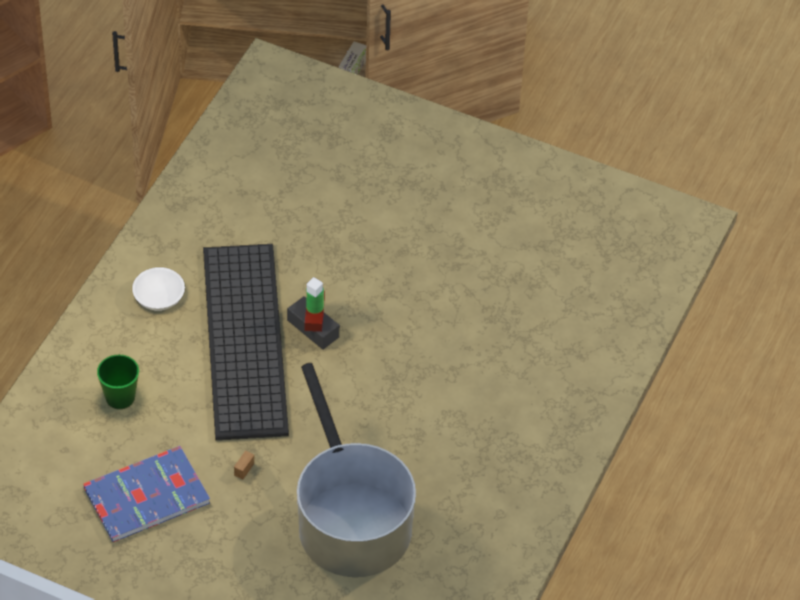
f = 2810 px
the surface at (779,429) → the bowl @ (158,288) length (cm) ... 150
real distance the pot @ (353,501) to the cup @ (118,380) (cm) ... 49
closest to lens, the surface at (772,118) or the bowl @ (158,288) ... bowl @ (158,288)
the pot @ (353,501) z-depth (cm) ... 486
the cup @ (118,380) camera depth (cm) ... 499
